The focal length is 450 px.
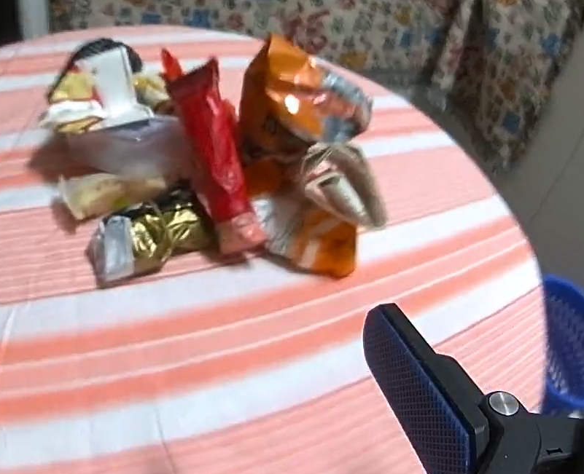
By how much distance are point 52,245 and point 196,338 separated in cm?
11.3

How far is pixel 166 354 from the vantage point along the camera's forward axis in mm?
249

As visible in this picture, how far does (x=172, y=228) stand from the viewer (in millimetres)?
275

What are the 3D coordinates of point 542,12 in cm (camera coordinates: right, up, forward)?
(61.2, 46.8, 83.7)

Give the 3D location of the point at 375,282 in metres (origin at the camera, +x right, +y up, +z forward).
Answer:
(0.063, -0.034, 0.335)

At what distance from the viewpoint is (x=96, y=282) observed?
262mm

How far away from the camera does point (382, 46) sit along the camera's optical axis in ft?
3.390

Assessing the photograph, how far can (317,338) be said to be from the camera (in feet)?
0.941

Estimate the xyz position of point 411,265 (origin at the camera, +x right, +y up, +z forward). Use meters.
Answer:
(0.098, -0.024, 0.361)

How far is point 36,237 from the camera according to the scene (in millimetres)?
265

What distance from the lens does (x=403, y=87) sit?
1167 mm

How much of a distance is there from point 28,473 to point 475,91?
121.5 centimetres

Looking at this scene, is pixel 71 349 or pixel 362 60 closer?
pixel 71 349

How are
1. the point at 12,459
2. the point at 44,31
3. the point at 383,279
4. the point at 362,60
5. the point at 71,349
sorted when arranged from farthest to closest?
the point at 362,60, the point at 44,31, the point at 383,279, the point at 71,349, the point at 12,459

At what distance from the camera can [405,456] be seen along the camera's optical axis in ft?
0.834

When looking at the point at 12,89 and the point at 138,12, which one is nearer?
the point at 12,89

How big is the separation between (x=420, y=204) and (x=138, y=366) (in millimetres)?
292

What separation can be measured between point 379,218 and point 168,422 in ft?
0.545

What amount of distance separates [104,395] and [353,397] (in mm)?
145

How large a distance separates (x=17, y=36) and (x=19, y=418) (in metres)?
0.679

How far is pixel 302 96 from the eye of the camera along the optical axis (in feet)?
0.818

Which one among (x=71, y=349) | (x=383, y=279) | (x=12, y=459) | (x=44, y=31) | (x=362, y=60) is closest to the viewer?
(x=12, y=459)
